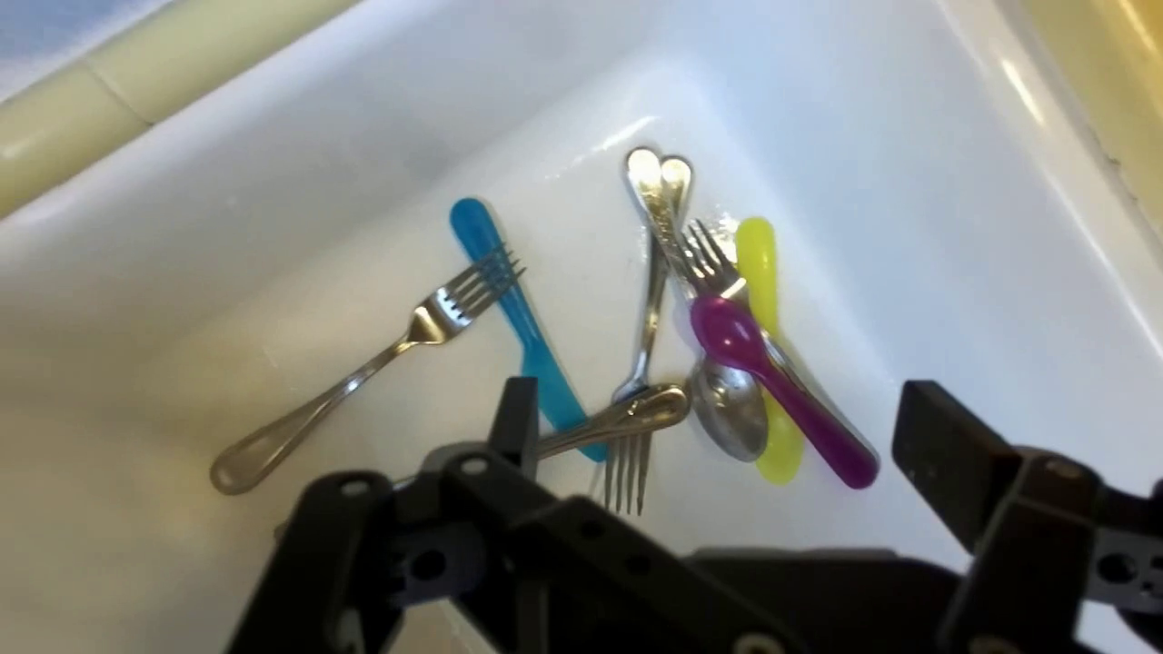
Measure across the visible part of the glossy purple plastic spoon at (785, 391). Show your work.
True span ≈ 15.5 cm
Edges: (694, 300), (874, 480)
Span in the image = √((874 - 694)² + (480 - 300)²) = 255 px
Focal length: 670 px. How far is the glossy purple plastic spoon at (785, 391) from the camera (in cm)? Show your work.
Distance from the camera = focal length · true span / span in the image = 670 · 15.5 / 255 = 40.7 cm
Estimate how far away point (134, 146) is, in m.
0.23
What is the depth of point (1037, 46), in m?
0.25
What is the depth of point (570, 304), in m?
0.40
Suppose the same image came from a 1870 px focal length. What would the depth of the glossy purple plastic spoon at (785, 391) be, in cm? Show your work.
Distance from the camera = focal length · true span / span in the image = 1870 · 15.5 / 255 = 113.7 cm
